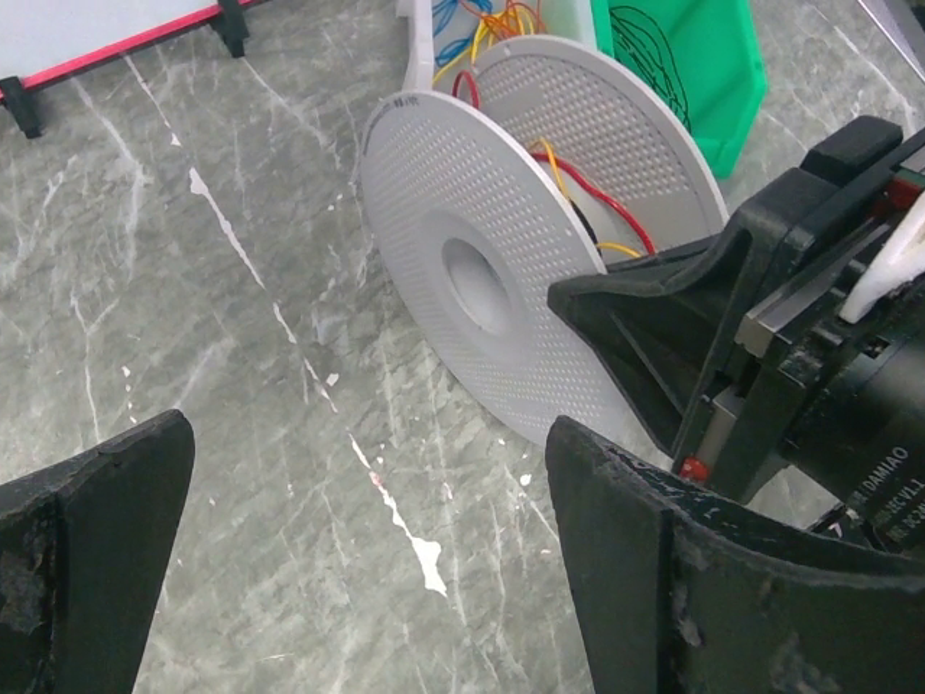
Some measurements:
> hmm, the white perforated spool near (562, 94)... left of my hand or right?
right
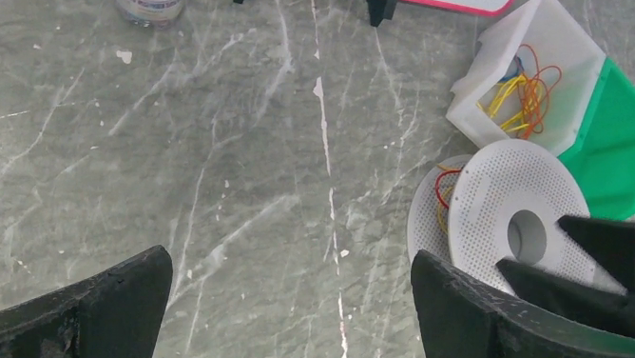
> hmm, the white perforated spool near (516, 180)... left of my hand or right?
right
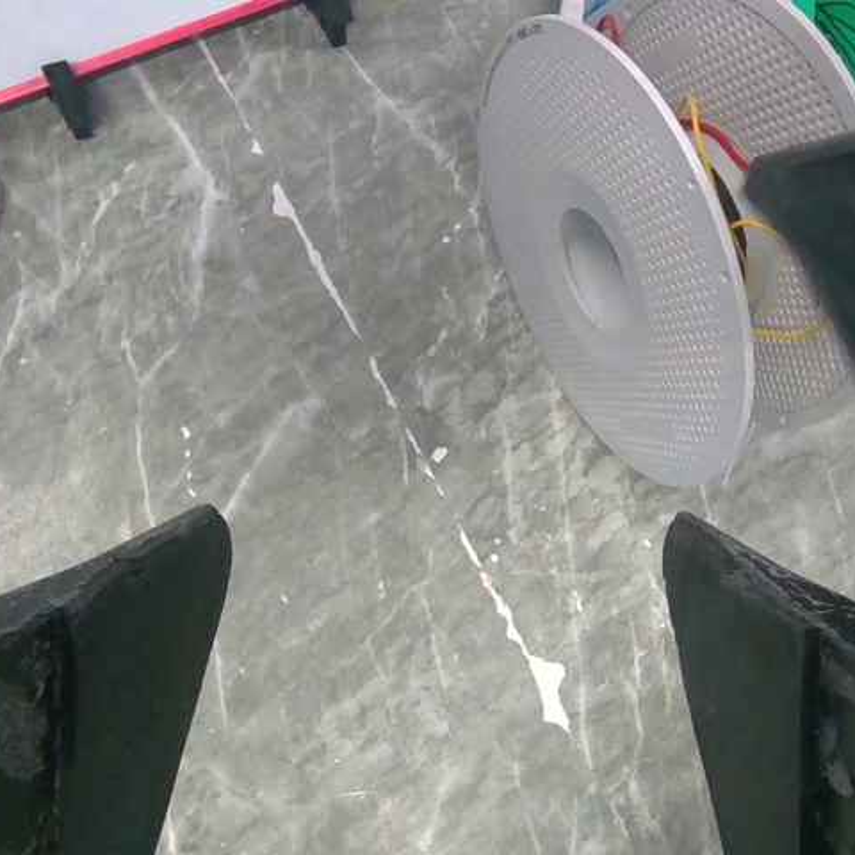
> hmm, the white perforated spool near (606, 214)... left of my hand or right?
right
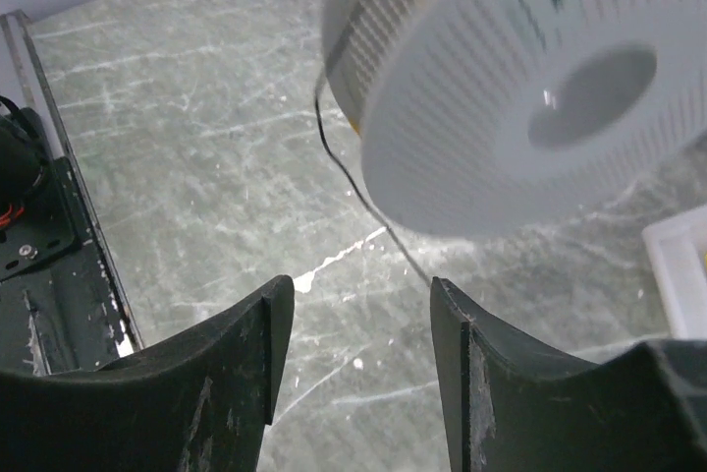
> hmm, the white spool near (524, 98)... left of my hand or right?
right
